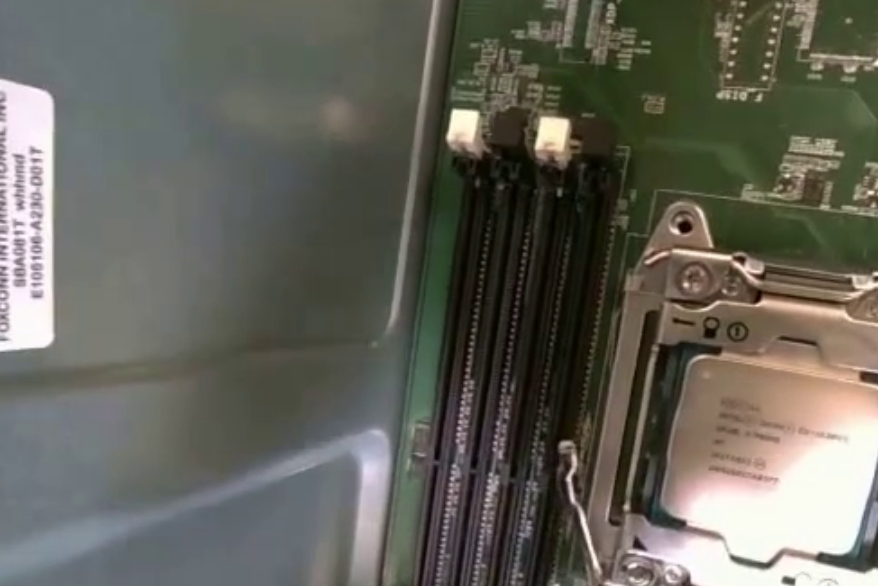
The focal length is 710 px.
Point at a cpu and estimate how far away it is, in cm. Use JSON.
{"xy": [777, 455], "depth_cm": 15.5}
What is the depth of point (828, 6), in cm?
14.8
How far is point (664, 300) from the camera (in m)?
0.160
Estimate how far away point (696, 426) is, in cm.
15.9
